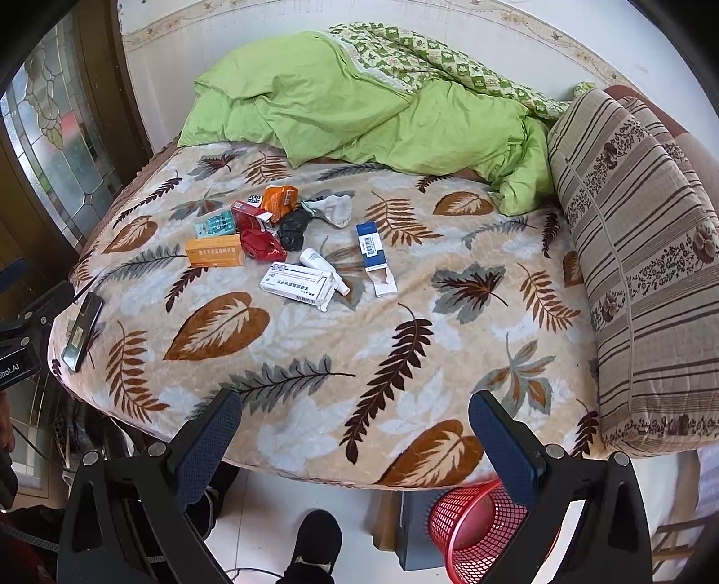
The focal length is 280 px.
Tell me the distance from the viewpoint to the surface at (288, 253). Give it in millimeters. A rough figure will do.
About 472 mm
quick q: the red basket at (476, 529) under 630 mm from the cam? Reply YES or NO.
YES
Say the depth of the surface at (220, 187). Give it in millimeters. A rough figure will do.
About 559 mm
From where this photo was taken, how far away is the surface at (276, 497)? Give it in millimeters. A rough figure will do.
About 600 mm
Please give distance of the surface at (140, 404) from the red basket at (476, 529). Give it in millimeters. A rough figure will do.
About 605 mm
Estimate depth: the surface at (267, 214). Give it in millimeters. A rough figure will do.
About 442 mm
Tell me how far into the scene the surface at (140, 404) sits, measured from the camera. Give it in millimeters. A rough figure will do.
About 319 mm
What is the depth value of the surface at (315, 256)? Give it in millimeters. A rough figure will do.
About 435 mm
